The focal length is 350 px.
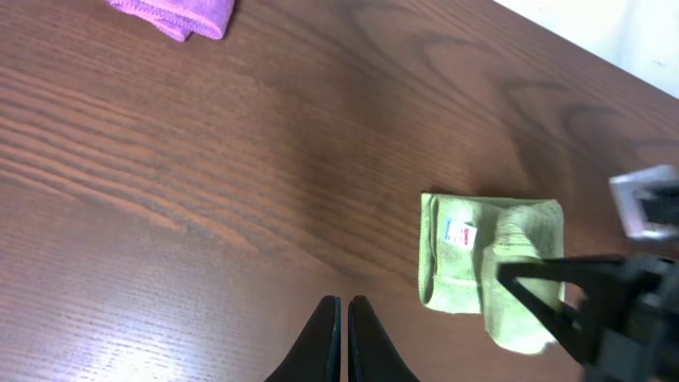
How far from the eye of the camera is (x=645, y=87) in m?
0.460

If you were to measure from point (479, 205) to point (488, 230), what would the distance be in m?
0.026

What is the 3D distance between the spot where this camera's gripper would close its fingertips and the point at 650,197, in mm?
197

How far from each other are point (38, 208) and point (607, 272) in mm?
387

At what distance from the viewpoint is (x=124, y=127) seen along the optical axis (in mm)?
271

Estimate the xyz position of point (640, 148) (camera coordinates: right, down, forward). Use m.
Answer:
(0.384, -0.057, 0.440)

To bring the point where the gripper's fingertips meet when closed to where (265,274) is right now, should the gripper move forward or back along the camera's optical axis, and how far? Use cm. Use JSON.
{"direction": "forward", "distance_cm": 19.1}

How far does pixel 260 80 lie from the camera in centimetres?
30.9

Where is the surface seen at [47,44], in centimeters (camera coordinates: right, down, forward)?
(-22.9, -11.5, 26.4)

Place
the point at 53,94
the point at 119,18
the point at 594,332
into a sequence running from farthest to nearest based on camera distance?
the point at 119,18 > the point at 53,94 > the point at 594,332

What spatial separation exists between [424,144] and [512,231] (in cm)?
12.0

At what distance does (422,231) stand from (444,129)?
10.9cm

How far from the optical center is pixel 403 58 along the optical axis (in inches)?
13.99

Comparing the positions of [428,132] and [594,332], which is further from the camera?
[428,132]

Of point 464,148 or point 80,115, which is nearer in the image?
point 80,115

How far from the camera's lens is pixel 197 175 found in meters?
0.282

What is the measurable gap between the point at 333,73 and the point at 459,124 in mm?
143

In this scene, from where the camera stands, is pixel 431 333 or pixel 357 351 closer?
pixel 357 351

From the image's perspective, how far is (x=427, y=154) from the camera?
34.7 centimetres

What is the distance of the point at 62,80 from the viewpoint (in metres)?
0.263

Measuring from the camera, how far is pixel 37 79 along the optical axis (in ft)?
0.849

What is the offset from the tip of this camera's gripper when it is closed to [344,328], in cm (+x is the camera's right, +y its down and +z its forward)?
(0.2, 8.3, 19.8)

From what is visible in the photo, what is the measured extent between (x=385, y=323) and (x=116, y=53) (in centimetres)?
32.2

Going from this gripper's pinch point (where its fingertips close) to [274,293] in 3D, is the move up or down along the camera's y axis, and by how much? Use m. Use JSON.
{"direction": "down", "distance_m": 0.051}

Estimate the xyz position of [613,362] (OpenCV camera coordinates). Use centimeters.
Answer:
(14.9, 9.4, 18.8)

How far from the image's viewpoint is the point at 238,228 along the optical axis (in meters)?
0.285

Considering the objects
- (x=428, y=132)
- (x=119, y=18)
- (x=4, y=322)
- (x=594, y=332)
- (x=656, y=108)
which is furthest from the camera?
(x=656, y=108)
